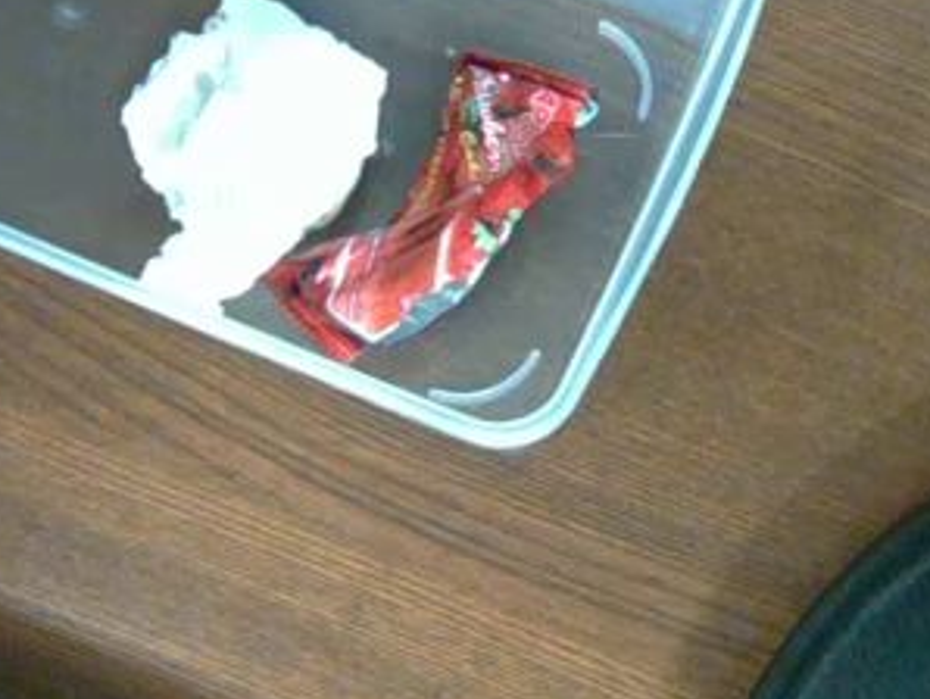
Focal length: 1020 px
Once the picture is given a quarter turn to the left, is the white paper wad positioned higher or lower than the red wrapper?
Lower

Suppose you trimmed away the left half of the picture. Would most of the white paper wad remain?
No

